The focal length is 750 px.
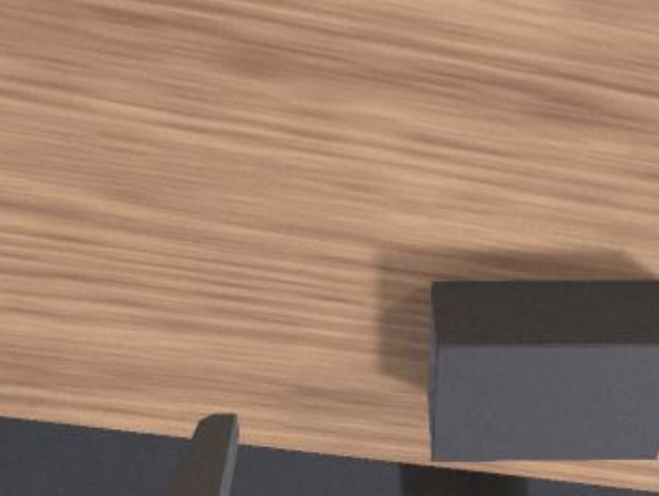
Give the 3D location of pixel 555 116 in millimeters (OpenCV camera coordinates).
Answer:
(76, -44, 244)

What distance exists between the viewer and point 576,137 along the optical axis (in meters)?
0.25

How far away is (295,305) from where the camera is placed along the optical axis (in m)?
0.31

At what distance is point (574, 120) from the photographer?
9.64 inches

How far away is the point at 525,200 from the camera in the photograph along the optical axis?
10.50 inches

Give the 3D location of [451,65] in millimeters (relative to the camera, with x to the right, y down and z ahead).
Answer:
(39, -59, 235)

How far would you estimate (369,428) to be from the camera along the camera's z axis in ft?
1.15

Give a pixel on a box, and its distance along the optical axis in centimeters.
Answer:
(553,369), 27.0 centimeters

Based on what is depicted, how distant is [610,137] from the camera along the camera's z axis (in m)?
0.25

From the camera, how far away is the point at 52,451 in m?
1.67

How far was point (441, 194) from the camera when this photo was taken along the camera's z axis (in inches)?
10.53
